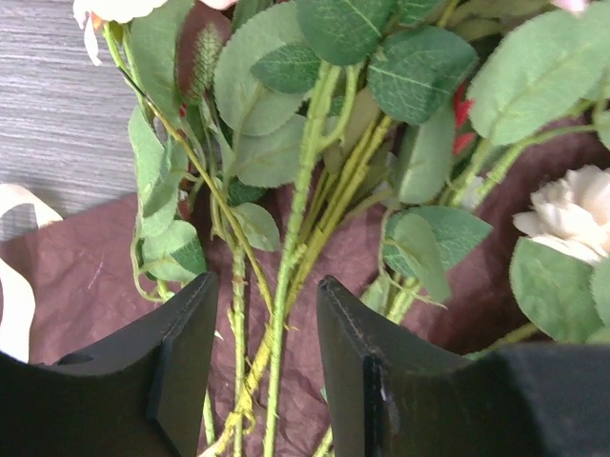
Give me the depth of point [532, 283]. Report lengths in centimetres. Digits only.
16.3
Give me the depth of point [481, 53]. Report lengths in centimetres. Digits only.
14.9
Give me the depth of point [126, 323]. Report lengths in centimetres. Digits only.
23.5
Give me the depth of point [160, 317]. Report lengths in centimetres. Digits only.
9.8
